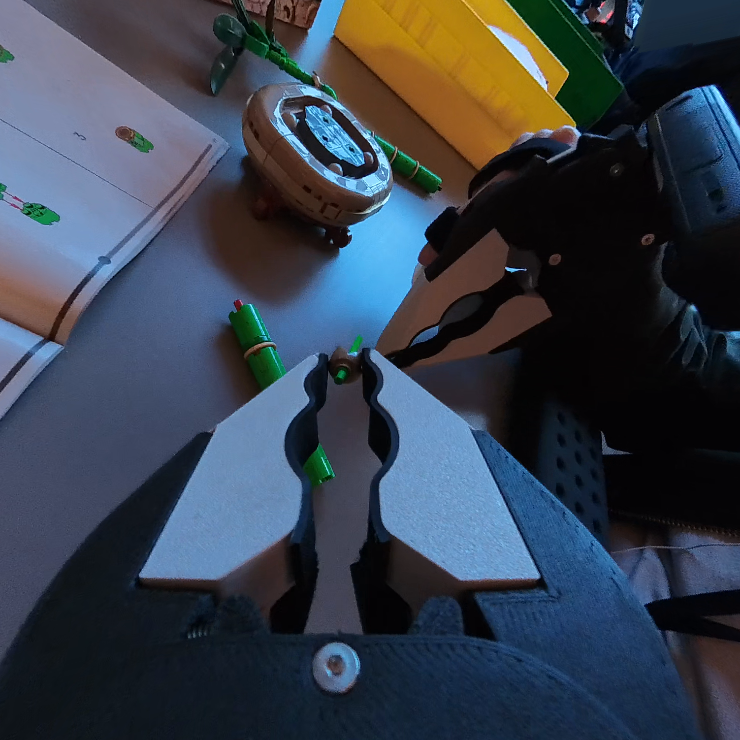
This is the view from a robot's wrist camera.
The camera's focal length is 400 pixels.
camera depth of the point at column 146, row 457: 0.160 meters
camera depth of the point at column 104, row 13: 0.270 meters
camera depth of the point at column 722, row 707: 0.257 meters
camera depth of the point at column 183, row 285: 0.209 meters
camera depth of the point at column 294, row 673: 0.047 meters
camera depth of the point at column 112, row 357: 0.171 meters
